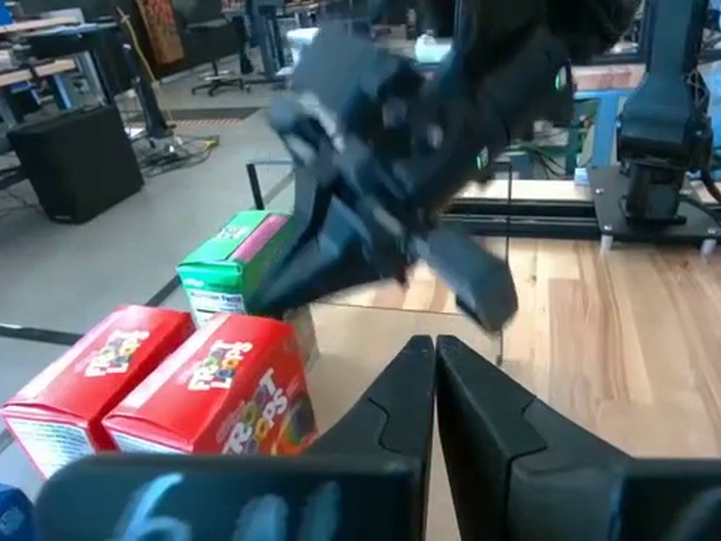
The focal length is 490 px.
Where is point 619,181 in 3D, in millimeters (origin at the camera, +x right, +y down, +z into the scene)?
(351, -121, 634)

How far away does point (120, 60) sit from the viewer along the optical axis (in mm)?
3997

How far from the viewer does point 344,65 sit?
201 mm

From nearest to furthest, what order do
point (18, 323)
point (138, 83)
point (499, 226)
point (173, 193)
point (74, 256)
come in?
point (499, 226), point (18, 323), point (74, 256), point (173, 193), point (138, 83)

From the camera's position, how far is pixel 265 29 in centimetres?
557.8

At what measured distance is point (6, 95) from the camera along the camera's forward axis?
3543 mm

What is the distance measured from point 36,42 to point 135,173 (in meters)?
1.089

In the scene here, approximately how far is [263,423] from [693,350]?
37.3 cm

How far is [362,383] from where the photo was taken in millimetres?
354

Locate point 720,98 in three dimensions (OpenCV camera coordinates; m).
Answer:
(1.151, -0.551, 1.469)

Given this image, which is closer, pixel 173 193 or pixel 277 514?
pixel 277 514

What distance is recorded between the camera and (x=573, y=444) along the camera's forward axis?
2.32 inches

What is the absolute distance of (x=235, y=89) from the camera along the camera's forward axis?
5.725 m

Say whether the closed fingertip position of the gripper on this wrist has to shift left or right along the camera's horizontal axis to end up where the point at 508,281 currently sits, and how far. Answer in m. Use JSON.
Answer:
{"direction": "right", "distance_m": 0.045}

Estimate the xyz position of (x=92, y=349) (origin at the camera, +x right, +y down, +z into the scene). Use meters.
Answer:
(-0.117, 0.035, 0.220)

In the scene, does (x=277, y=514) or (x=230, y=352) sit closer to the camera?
(x=277, y=514)

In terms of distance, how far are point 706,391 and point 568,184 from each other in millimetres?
392

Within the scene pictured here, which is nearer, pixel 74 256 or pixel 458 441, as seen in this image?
pixel 458 441

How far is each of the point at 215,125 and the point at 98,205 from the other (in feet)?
6.099

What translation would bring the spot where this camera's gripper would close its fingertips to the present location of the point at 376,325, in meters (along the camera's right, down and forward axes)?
(-0.004, 0.026, 0.302)

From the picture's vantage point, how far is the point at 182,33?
549.1 cm

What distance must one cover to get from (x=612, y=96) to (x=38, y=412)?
1.580 metres

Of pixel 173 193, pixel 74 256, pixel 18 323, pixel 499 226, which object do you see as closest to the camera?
pixel 499 226

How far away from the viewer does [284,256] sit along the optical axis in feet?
0.842

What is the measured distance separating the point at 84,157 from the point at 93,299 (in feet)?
4.017

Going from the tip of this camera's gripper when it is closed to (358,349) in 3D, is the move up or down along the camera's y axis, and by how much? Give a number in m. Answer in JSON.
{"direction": "down", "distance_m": 0.043}

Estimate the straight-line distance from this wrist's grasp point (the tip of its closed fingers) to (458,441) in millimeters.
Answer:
29
